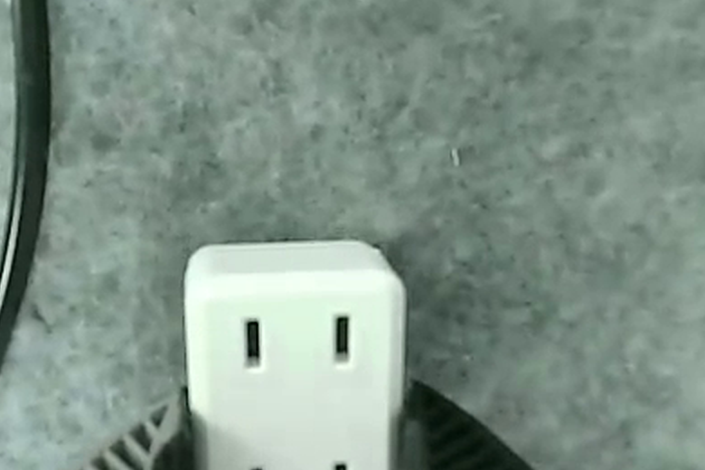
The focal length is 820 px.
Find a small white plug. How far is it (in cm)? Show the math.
Position in the image: (295, 326)
Opposite edges: (196, 424), (394, 424)
Span in pixels = 394 − 196 = 198 px
Real span ≈ 2.6 cm
Depth = focal length × real span ÷ span in pixels = 820 × 2.6 ÷ 198 = 10.8 cm
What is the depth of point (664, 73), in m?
0.113
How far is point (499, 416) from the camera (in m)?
0.125
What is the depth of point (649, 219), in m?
0.119
